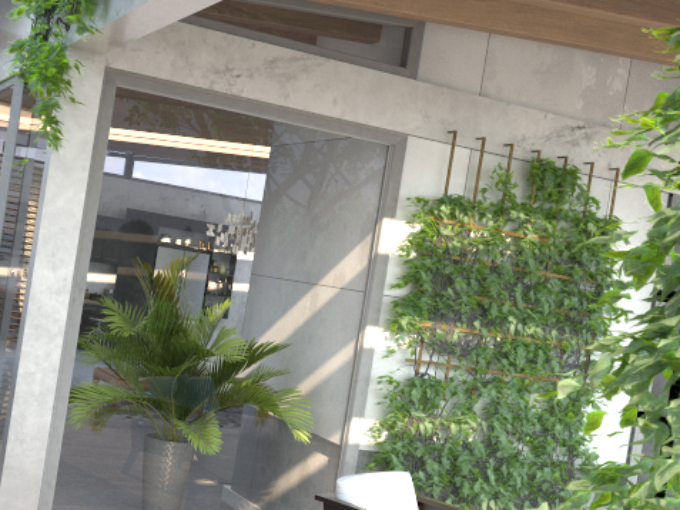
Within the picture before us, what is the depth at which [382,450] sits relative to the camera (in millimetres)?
7333

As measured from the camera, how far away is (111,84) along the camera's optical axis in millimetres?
6859

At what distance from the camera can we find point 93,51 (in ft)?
22.3

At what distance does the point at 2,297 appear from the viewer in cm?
809

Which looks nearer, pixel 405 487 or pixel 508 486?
pixel 405 487

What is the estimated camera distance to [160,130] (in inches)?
276

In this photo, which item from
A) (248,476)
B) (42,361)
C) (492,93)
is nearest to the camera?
(42,361)

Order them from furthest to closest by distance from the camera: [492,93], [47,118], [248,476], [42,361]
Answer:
1. [492,93]
2. [248,476]
3. [42,361]
4. [47,118]

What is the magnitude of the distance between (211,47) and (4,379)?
2.33m

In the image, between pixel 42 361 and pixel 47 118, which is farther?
pixel 42 361

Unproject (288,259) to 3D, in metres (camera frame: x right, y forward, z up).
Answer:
(-0.29, 7.33, -0.03)

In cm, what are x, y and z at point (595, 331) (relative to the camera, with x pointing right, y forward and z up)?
(163, 798, -49)

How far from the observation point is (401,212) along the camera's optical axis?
24.9 ft

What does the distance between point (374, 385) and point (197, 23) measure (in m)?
2.33

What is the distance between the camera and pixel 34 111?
6.31 m

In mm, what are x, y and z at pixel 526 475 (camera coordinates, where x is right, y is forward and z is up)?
(1166, 7794, -1376)

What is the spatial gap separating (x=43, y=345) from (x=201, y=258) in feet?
3.24

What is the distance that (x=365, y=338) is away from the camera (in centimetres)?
750

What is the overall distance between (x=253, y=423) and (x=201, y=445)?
12.7 inches

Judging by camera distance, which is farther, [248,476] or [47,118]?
[248,476]

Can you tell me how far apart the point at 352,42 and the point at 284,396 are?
2.10 metres

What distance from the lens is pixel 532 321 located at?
25.5ft

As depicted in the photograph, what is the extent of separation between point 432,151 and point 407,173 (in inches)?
8.4
